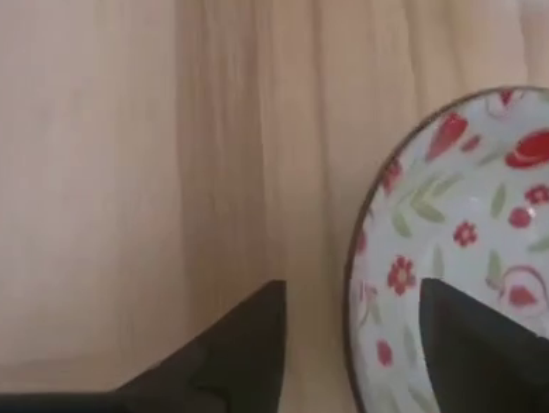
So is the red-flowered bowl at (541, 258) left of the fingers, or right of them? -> Looks like right.
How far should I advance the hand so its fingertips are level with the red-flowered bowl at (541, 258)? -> Approximately 5.0 centimeters.
